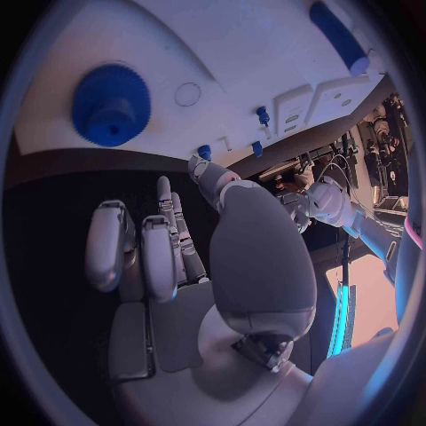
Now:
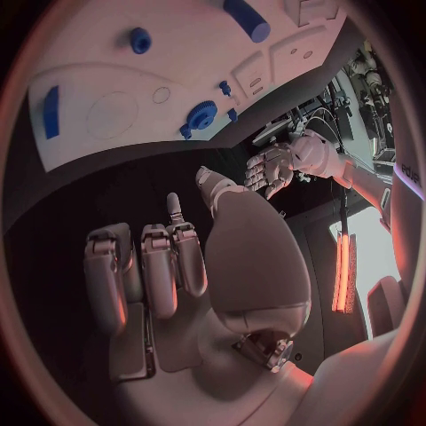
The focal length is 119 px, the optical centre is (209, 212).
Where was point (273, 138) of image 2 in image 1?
[279, 177]
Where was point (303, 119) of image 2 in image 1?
[311, 163]
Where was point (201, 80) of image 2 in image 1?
[242, 95]
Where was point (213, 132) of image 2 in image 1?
[231, 161]
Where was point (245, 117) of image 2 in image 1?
[265, 153]
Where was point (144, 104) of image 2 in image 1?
[161, 99]
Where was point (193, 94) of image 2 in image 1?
[226, 110]
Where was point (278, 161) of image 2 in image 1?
[295, 206]
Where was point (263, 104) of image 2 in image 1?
[286, 143]
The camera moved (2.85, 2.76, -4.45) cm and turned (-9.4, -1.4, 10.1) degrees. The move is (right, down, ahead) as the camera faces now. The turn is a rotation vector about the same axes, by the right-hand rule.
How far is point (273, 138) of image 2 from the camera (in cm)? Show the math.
In image 1: (279, 177)
Lens distortion: too large to triangulate
Estimated depth ≈ 177.5 cm
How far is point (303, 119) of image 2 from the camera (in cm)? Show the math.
In image 1: (311, 163)
Lens distortion: too large to triangulate
Estimated depth ≈ 88.6 cm
